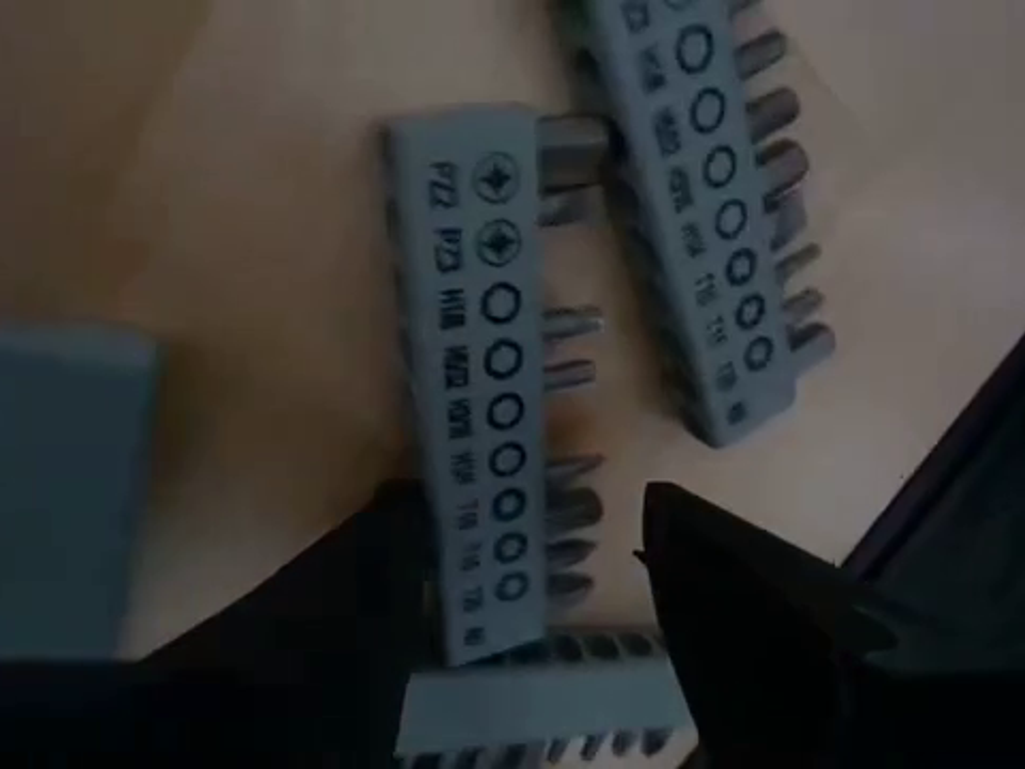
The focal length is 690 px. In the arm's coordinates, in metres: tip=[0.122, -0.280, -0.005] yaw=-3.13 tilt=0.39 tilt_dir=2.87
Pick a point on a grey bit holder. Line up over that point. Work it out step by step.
Grey bit holder: pixel (485, 406)
Where the gripper would land: (527, 510)
Gap right in the image ≈ -0.010 m
Gap up in the image ≈ 0.022 m
Image right, in the arm's axes = (cos(yaw), sin(yaw)) = (cos(-3.13), sin(-3.13)) = (-1.000, -0.012)
Image up, in the arm's axes = (-sin(yaw), cos(yaw)) = (0.012, -1.000)
Move = gap right × image right + gap up × image up = -0.010 × (-1.000, -0.012) + 0.022 × (0.012, -1.000) = (0.010, -0.022) m
New position = tip + move = (0.122, -0.280) + (0.010, -0.022) = (0.132, -0.302) m
Length of the move = √(0.010² + (-0.022)²) = 0.024 m
Lined up already (within 0.02 m)? 0.024 ≥ 0.02, so no
